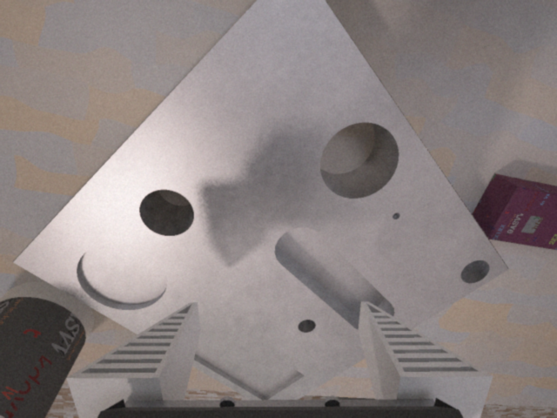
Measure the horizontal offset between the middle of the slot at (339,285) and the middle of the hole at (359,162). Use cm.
8.2

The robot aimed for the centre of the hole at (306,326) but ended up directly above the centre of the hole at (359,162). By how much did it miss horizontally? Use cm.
11.8

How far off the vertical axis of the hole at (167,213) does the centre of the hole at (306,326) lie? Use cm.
12.0

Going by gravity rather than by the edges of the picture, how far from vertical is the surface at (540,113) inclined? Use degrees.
90

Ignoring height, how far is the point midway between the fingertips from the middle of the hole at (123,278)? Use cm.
8.8

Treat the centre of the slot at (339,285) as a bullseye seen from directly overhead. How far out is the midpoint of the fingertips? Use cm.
4.4

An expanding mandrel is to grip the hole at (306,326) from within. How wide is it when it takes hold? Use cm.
1.2

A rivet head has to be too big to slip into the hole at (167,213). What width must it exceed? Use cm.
2.8

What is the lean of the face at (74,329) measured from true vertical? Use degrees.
0

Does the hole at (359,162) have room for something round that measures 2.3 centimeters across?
yep

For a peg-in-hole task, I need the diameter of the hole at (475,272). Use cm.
1.9

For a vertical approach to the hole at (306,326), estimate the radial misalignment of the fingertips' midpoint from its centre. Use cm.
5.3

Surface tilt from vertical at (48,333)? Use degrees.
0

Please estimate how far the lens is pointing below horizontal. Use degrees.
62

